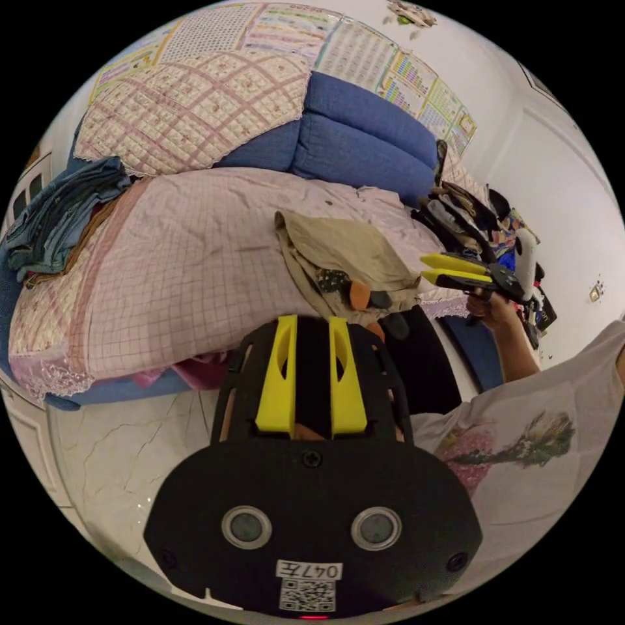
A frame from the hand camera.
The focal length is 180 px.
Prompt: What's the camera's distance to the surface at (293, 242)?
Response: That's 406 mm.

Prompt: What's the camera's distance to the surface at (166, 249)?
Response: That's 310 mm.

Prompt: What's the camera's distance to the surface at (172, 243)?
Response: That's 323 mm.

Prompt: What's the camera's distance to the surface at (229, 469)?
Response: That's 41 mm.

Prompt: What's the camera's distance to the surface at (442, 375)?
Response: That's 373 mm.

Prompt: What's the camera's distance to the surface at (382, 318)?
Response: That's 393 mm.

